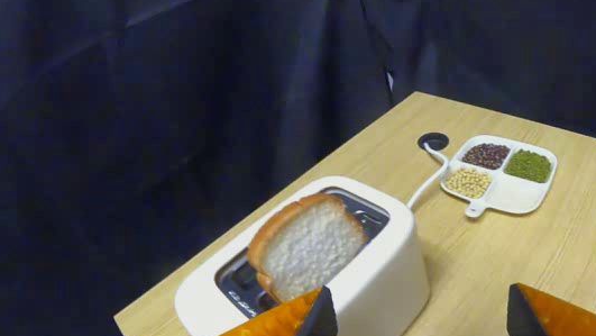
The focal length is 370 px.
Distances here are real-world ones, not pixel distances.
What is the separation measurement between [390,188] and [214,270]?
1.098 feet

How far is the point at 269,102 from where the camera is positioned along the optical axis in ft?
3.279

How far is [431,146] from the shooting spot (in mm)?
597

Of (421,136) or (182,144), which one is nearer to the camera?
(421,136)

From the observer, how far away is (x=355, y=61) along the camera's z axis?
973 mm

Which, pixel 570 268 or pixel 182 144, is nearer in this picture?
pixel 570 268

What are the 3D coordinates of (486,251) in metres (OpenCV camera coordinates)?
(0.221, 0.122, 0.396)

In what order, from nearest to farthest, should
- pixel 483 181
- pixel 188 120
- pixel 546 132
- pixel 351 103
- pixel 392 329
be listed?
pixel 392 329 < pixel 483 181 < pixel 546 132 < pixel 188 120 < pixel 351 103

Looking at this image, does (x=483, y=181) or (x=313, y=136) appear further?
(x=313, y=136)

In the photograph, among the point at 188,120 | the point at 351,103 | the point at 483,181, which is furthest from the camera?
the point at 351,103

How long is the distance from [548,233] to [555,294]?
0.103 m

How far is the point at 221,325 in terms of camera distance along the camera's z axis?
250 mm

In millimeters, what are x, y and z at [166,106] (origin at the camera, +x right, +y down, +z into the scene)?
(-340, -164, 878)

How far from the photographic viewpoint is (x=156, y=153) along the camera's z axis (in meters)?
0.910

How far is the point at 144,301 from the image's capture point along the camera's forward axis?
507 millimetres

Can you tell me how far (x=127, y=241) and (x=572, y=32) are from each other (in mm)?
1199

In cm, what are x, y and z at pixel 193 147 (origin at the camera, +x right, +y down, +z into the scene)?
(-28.3, -5.5, 95.7)

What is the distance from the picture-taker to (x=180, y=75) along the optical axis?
0.862 m

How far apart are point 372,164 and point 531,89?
1.363 ft

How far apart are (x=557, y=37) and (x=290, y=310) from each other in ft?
2.328

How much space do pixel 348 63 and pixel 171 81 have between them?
0.482 meters

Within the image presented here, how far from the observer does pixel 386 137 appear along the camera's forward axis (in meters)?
0.660

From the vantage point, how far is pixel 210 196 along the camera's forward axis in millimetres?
1031
